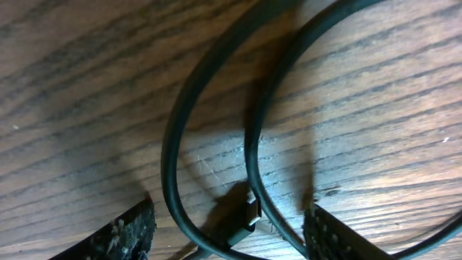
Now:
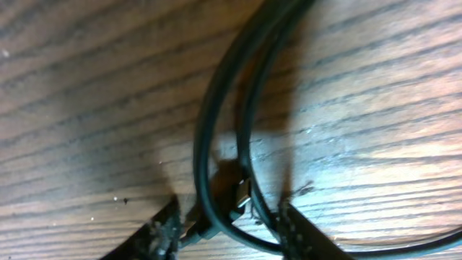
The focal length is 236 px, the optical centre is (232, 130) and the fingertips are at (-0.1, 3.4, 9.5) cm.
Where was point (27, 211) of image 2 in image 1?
[32, 248]
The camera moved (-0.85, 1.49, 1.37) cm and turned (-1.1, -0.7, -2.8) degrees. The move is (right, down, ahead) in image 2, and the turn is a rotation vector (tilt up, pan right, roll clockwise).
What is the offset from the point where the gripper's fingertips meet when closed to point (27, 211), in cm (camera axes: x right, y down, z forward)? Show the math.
Same point in image 1: (32, 248)
Lens distortion: small
Corrected for the turn = (32, 248) rotated by (1.1, 0.7, 2.8) degrees = (33, 232)
Parallax in y = 232 - 211 = 21 px
Pixels from centre = 232 - 130 = 102 px
Depth = (focal length · move down - pixels from centre · move ahead) / parallax = (236 · 1.49 - 102 · 1.37) / 21 = (351.64 - 139.74) / 21 = 211.9 / 21 = 10.1 cm
Right of the camera = (x - centre x) · depth / focal length = (27 - 232) · 10.1 / 236 = -8.8 cm
Down from the camera = (y - centre y) · depth / focal length = (211 - 130) · 10.1 / 236 = 3.5 cm
Offset = (right, down, depth) - fingertips = (-8.8, 3.5, 10.1) - (-0.1, 3.4, 9.5) = (-8.7, 0.1, 0.6) cm
Between the fingers? no
